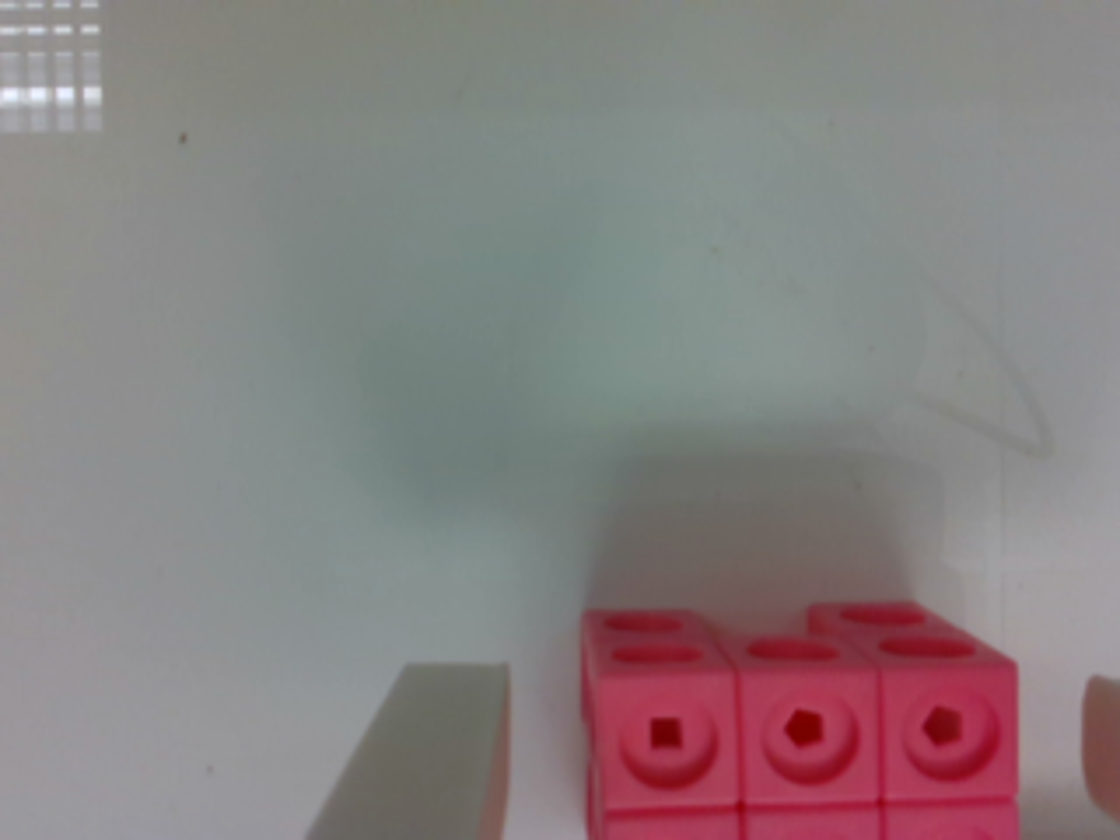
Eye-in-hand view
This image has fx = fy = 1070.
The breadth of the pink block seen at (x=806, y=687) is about 1.9 cm.
